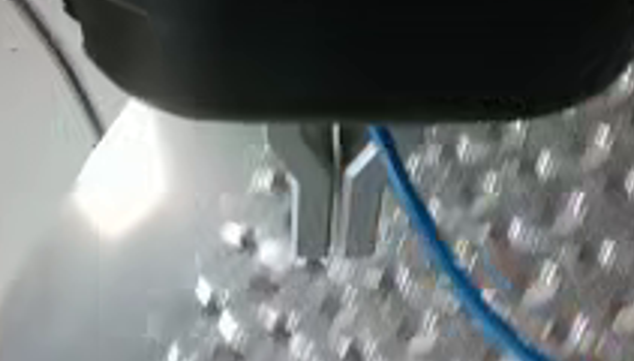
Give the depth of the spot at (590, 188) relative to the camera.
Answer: 21.5 centimeters.
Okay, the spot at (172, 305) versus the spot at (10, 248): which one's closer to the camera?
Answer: The spot at (172, 305).
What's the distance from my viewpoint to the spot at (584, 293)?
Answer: 20.1 centimeters.
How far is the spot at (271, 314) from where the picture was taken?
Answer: 21.7 centimeters.
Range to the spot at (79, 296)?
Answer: 23.6 centimeters.
